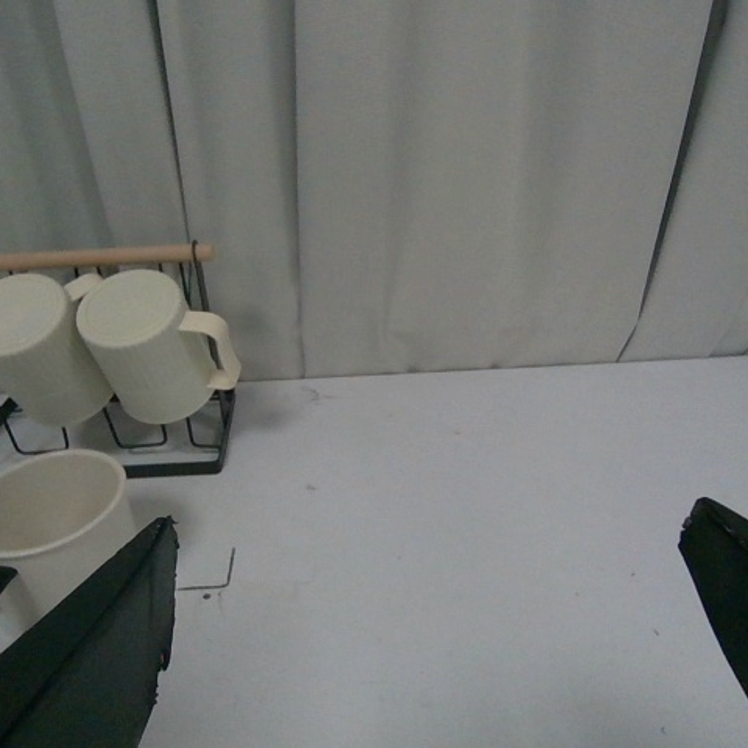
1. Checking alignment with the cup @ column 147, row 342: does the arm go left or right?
Pretty sure it's left.
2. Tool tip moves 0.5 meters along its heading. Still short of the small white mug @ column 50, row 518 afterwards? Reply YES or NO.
NO.
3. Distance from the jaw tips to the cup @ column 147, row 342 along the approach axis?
I'd say 30.0 centimeters.
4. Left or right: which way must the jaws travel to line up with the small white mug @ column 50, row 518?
Left, that's it.
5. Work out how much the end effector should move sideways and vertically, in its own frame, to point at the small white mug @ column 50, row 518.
Go 21.5 centimeters to the left and 22.0 centimeters down.
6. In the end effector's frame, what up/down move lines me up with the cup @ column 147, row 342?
The up/down offset of the cup @ column 147, row 342 from the tool axis, in the gripper's frame, is 11.7 centimeters down.
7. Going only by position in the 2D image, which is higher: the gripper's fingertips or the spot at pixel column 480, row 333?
In the 2D image, the spot at pixel column 480, row 333 appears higher than the gripper's fingertips.
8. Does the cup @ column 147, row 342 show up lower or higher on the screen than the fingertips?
The cup @ column 147, row 342 is higher in the picture.
